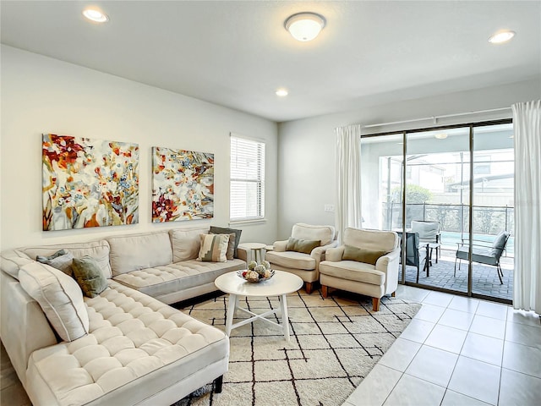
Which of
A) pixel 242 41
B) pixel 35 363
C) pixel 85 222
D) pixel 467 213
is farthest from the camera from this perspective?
pixel 467 213

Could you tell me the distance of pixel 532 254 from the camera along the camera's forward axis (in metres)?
3.49

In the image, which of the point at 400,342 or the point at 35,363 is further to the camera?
the point at 400,342

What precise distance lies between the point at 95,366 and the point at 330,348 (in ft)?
6.07

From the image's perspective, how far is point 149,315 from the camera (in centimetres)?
223

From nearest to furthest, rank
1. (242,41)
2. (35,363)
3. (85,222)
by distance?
(35,363) < (242,41) < (85,222)

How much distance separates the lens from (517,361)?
8.11 ft

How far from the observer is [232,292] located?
270 cm

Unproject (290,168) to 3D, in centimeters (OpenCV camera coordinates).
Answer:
(38, -66, 574)

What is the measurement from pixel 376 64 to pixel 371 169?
2.07 m

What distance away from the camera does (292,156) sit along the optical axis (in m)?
5.70

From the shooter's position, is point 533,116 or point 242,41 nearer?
point 242,41

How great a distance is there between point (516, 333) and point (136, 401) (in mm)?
3463

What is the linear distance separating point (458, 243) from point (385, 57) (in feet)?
9.25

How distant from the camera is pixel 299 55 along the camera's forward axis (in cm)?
294

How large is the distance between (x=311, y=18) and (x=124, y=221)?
117 inches

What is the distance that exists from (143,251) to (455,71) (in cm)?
410

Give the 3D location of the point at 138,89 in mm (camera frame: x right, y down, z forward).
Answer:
(-1648, -1416, 3729)

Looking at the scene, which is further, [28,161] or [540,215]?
[540,215]

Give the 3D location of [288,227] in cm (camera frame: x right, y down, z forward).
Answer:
(35, 47, 580)

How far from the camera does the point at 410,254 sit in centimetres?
459

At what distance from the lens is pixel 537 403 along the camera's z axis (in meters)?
1.98

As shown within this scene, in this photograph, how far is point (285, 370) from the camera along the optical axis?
2305 mm
